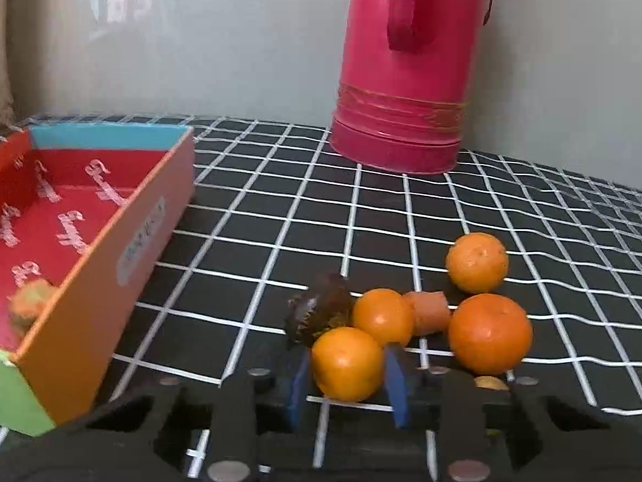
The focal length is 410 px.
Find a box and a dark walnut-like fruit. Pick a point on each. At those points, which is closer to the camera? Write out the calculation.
Box: pixel (82, 207), depth ≈ 27.0 cm
Dark walnut-like fruit: pixel (325, 306), depth ≈ 18.2 cm
Comparison: 18.2 < 27.0
Closer: dark walnut-like fruit
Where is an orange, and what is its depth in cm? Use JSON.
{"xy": [489, 330], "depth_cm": 17.8}
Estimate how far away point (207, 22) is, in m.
0.454
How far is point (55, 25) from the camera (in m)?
0.435
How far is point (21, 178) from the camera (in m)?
0.261
